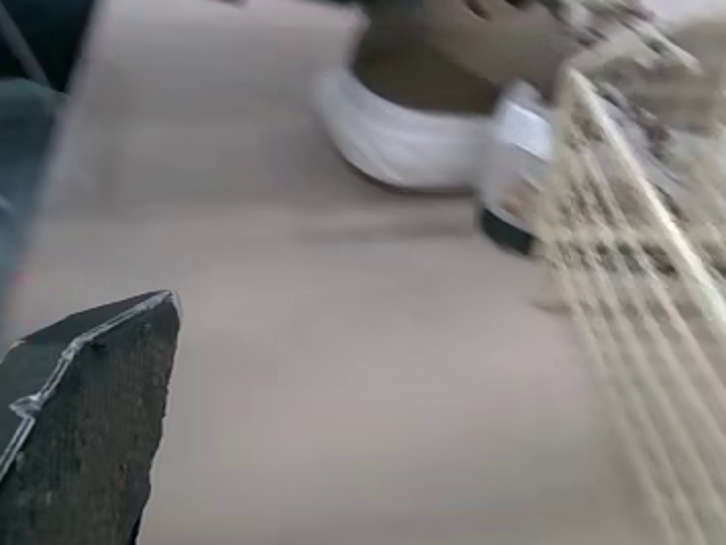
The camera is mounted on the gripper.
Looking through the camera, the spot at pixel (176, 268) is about 0.329 m away.
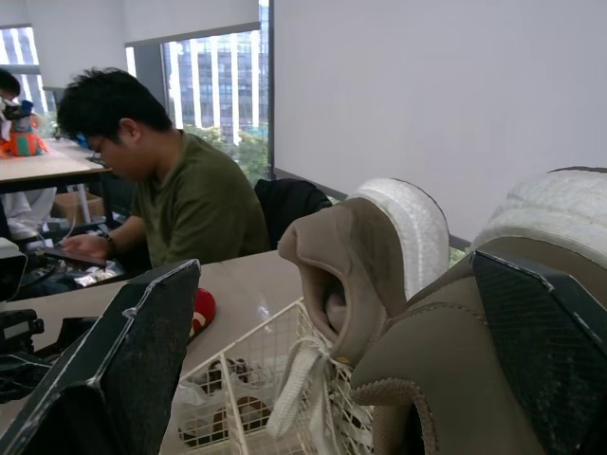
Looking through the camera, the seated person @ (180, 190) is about 0.863 m away.
